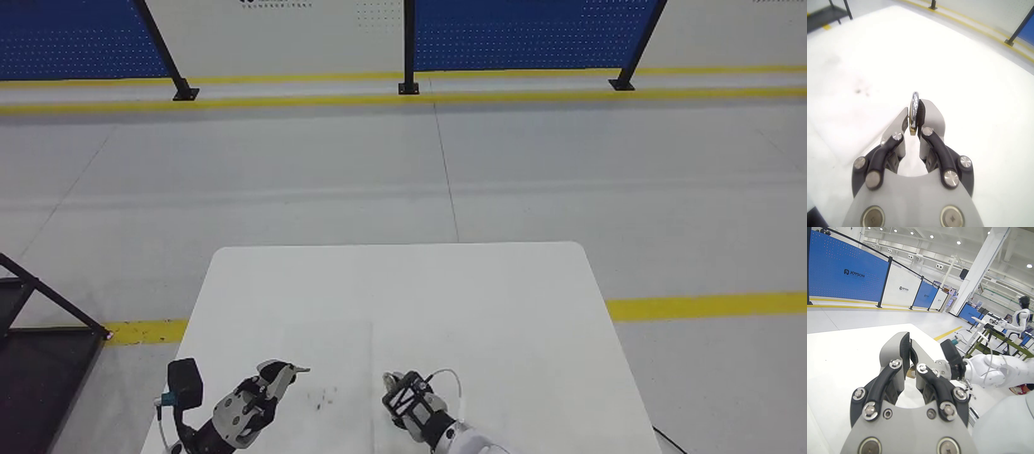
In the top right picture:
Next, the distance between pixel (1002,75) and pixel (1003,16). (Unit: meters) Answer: about 1.901 m
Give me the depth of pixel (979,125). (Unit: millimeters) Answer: about 227 mm
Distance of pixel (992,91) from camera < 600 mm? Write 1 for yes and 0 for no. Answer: 1
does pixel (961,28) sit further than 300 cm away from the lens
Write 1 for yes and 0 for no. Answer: 0
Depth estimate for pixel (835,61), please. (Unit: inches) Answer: about 10.6 in
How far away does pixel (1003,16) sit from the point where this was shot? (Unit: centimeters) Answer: about 132.7 cm
